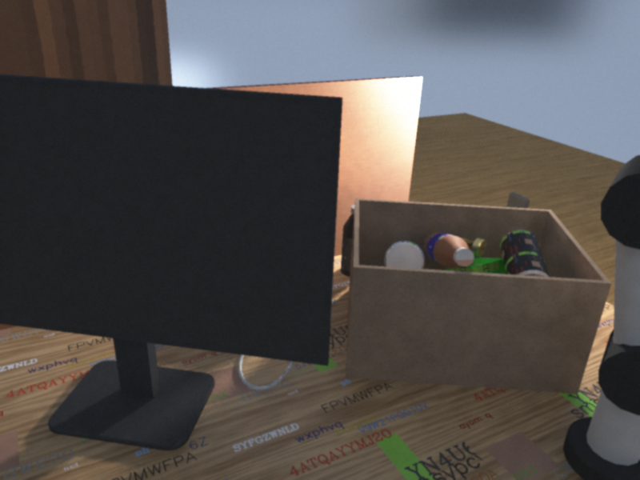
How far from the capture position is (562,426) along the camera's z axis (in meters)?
0.876

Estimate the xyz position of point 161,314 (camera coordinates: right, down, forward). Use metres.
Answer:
(-0.230, 0.109, 0.797)

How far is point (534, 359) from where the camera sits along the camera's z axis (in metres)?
0.921

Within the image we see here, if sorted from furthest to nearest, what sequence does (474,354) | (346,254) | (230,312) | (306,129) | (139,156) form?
1. (346,254)
2. (474,354)
3. (230,312)
4. (139,156)
5. (306,129)

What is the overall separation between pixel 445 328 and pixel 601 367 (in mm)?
251

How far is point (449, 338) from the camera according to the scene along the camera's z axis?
914 millimetres

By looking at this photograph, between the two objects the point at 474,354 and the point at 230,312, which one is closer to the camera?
the point at 230,312

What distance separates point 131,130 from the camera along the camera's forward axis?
0.681m

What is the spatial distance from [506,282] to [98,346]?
0.731 meters

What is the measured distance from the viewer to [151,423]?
2.742 ft

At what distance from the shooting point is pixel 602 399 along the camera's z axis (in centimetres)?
76.4

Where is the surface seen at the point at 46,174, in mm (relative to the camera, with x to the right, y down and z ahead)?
(-361, -87, 726)

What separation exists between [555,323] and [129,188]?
26.92 inches

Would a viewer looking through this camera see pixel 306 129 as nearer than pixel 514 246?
Yes

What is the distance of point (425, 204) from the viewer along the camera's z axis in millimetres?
1125

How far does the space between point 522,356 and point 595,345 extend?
256 mm

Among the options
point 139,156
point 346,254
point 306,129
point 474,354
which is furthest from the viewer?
point 346,254

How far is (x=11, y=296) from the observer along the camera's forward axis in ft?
2.709

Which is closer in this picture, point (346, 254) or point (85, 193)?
point (85, 193)

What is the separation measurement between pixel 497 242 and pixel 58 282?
0.833 m

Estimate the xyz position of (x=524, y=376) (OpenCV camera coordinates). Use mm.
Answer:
(349, 233, 938)

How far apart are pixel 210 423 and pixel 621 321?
1.979ft

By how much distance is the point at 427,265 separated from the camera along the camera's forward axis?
118.5 cm
